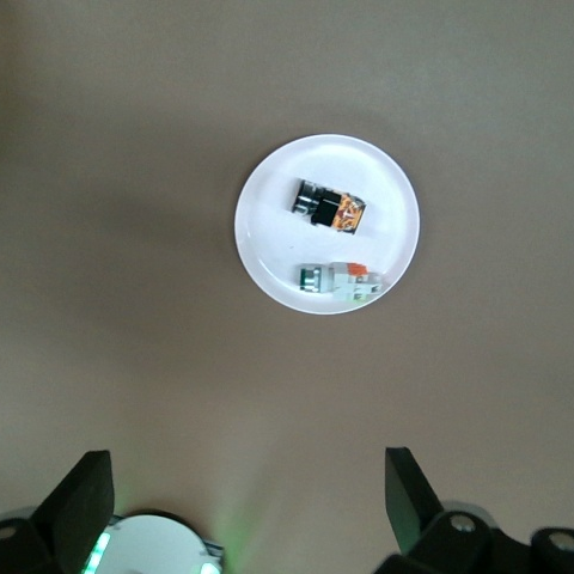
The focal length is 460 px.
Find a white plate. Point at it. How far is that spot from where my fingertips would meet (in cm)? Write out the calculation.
Where the fingertips would meet: pixel (248, 457), depth ≈ 16.4 cm
White plate: pixel (278, 239), depth ≈ 48.5 cm
Forward = object depth − fingertip depth = 48.5 − 16.4 = 32.1 cm
Right of the fingertips ≈ 1.0 cm
Down from the fingertips ≈ -11.1 cm
Total distance = √(forward² + right² + down²) = √(32.1² + 1.0² + (-11.1)²) = 34.0 cm
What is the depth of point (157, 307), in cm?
52.8
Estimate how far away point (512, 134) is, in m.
0.435
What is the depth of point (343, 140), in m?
0.438
